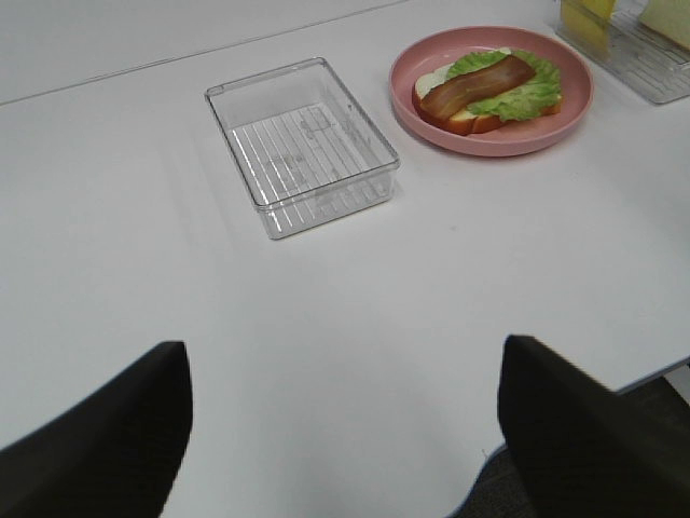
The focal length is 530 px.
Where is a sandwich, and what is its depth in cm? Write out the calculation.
Position in the image: (492, 89)
Edge pixels: (415, 109), (559, 70)
Size in pixels = √((559 - 415)² + (109 - 70)²) = 149 px
True size ≈ 15.5 cm
Depth = focal length × true size / size in pixels = 530 × 15.5 / 149 = 55.1 cm
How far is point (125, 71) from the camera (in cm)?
66.3
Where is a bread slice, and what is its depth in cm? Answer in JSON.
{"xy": [464, 123], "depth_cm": 53.3}
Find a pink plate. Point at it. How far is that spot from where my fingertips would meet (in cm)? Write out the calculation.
Where the fingertips would meet: at (342, 375), depth ≈ 12.1 cm
Pink plate: at (439, 49), depth ≈ 62.9 cm
Ahead = object depth - fingertip depth = 62.9 - 12.1 = 50.8 cm
Right of the fingertips ≈ 11.3 cm
Down from the fingertips ≈ -25.1 cm
Distance = √(ahead² + right² + down²) = √(50.8² + 11.3² + (-25.1)²) = 57.8 cm
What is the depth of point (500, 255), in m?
0.448
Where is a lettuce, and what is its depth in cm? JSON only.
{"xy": [523, 103], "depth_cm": 53.9}
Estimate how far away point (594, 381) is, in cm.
9.6
